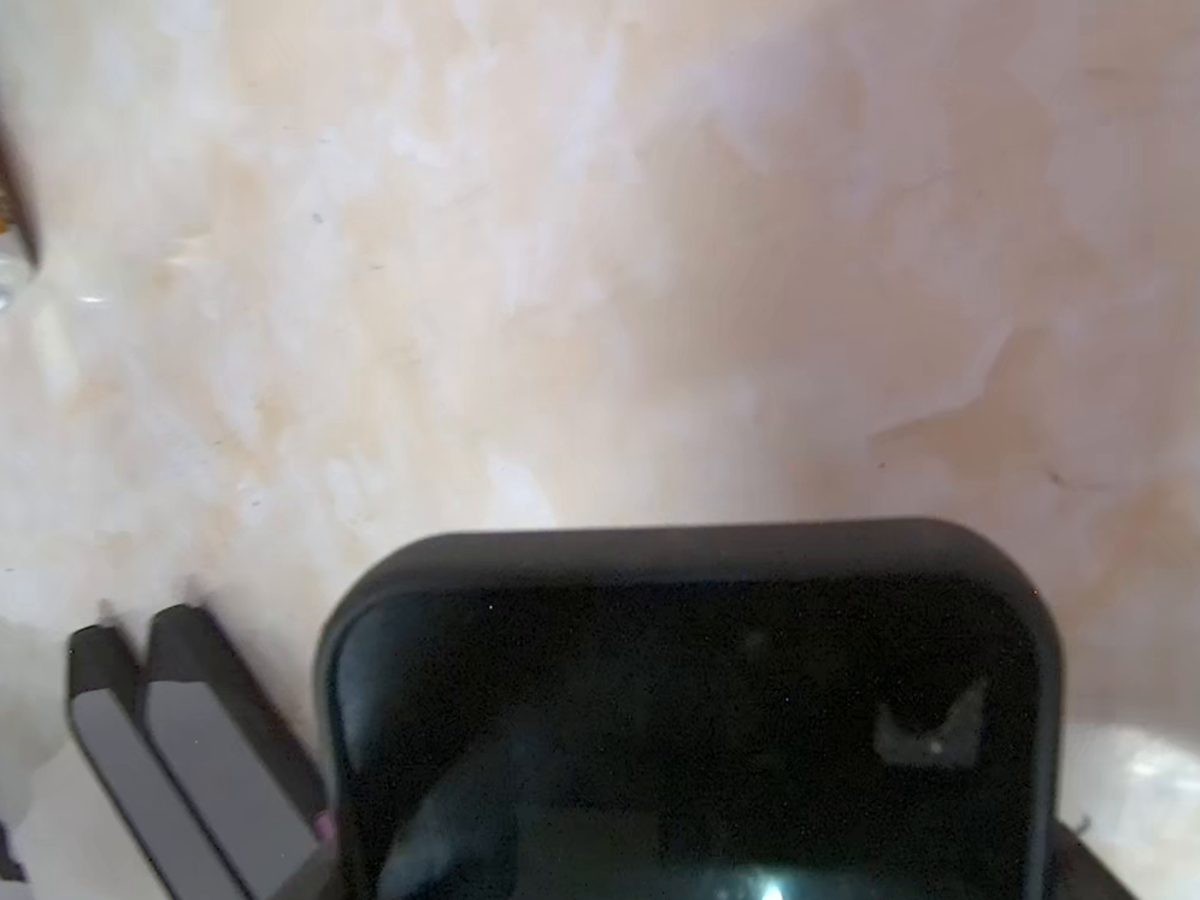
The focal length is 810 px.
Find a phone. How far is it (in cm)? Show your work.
Position in the image: (701, 752)
Endpoints: (353, 843), (1047, 843)
Size in the image = 1047 − 353 = 694 px
True size ≈ 6.9 cm
Distance from the camera = focal length × true size ÷ size in the image = 810 × 6.9 ÷ 694 = 8.1 cm
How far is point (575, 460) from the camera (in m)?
0.156
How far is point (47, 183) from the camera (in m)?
0.270
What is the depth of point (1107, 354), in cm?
9.9
